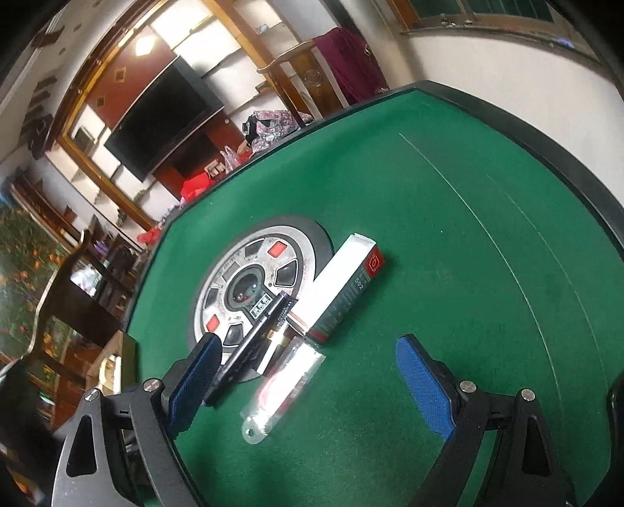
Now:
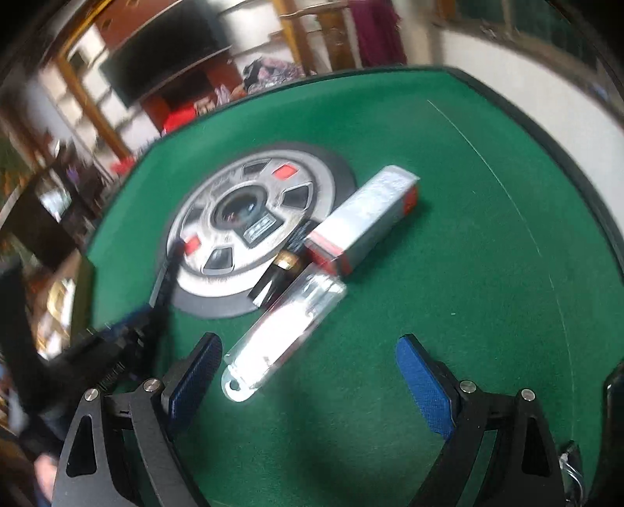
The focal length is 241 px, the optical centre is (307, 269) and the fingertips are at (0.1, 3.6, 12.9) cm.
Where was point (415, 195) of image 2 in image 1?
[378, 257]
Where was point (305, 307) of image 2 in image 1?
[293, 371]
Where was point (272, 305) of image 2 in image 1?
[270, 372]
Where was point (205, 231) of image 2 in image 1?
[221, 311]
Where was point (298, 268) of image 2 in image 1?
[286, 341]
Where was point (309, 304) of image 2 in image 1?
[296, 368]
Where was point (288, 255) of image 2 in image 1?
[276, 330]
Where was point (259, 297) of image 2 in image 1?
[260, 367]
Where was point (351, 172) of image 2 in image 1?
[330, 241]
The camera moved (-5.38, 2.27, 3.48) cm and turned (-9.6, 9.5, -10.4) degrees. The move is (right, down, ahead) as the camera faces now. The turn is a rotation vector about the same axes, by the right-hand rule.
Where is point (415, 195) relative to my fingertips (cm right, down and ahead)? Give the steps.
Same point in image 1: (378, 257)
Lens distortion: too large to triangulate
Estimated depth ≈ 17.7 cm
Right of the camera ≈ 8.9 cm
Down from the camera ≈ -6.1 cm
Offset = (right, down, depth) - fingertips = (8.9, -6.1, 17.7) - (0.1, 3.6, 12.9) = (8.8, -9.7, 4.8) cm
Between the fingers? no
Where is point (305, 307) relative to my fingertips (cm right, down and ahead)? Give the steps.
Same point in image 1: (293, 371)
Lens distortion: small
Without the rotation = (293, 371) rotated by (9.6, -9.5, 10.4) degrees = (240, 321)
Disparity in x = 240 - 305 = -65 px
Pixels from centre = 240 - 307 = -67 px
Depth = (focal length · move right - pixels from centre · move ahead) / disparity = (241 · (-5.38) - (-67) · 3.48) / (-65) = (-1296.58 - (-233.16)) / (-65) = -1063.42 / (-65) = 16.4 cm
Right of the camera = (x - centre x) · depth / focal length = (305 - 307) · 16.4 / 241 = -0.1 cm
Down from the camera = (y - centre y) · depth / focal length = (307 - 269) · 16.4 / 241 = 2.6 cm
Offset = (right, down, depth) - fingertips = (-0.1, 2.6, 16.4) - (0.1, 3.6, 12.9) = (-0.2, -1.0, 3.5) cm
Between the fingers? no
